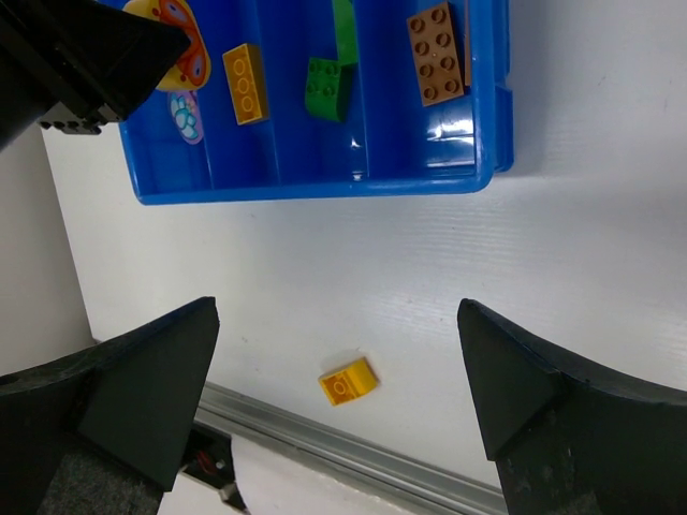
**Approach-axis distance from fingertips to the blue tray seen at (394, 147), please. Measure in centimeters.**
Close to 18.5 centimeters.

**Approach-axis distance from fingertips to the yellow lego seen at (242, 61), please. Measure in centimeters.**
Close to 28.5 centimeters.

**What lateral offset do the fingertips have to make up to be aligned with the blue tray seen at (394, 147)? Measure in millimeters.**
36 millimeters to the right to line up with the blue tray seen at (394, 147).

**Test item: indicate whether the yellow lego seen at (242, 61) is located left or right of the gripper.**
That's left.

